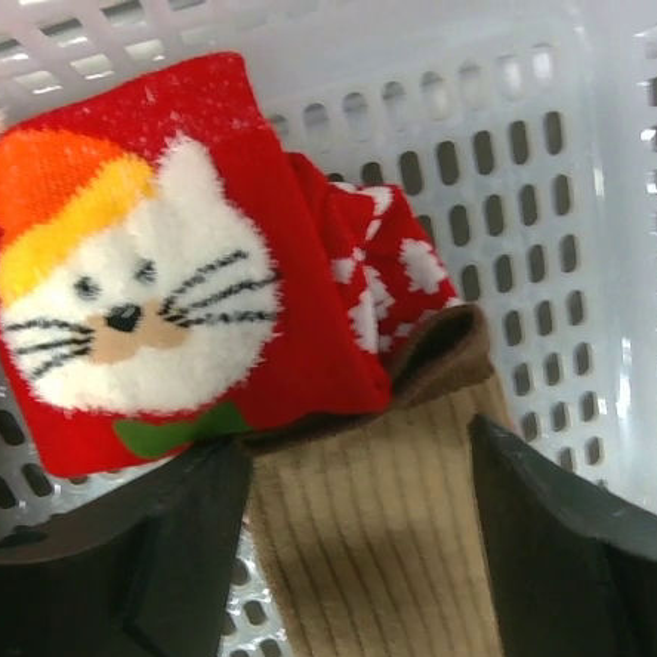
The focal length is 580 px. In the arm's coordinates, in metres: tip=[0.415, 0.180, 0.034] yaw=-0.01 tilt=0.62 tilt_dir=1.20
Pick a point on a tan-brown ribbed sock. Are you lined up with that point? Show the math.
Tan-brown ribbed sock: at (366, 526)
Spot straight below the gripper: (359, 430)
Gap right in the image ≈ 0.000 m
Gap up in the image ≈ -0.022 m
Image right, in the arm's axes = (cos(yaw), sin(yaw)) = (cos(-0.01), sin(-0.01)) = (1.000, -0.010)
Image up, in the arm's axes = (-sin(yaw), cos(yaw)) = (0.010, 1.000)
Move = gap right × image right + gap up × image up = 0.000 × (1.000, -0.010) + (-0.022) × (0.010, 1.000) = (0.000, -0.022) m
New position = tip + move = (0.415, 0.180) + (0.000, -0.022) = (0.415, 0.158) m
Length of the move = √(0.000² + (-0.022)²) = 0.022 m
Lined up (within 0.02 m)? 0.022 ≥ 0.02, so no
